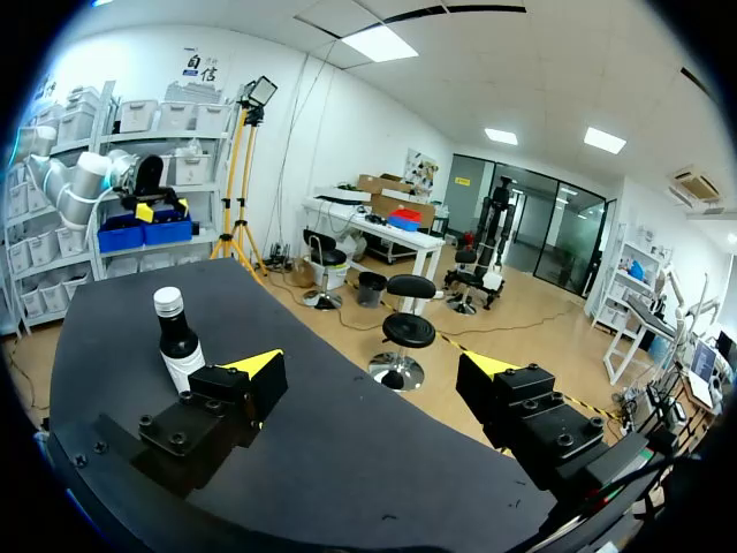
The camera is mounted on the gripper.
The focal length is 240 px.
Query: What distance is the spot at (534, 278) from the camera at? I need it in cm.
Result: Looks like 455 centimeters.
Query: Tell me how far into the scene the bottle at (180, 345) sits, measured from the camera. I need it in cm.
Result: Looks like 23 centimeters.
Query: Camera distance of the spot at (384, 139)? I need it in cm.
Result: It's roughly 336 centimeters from the lens.
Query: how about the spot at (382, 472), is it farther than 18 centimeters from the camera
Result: yep
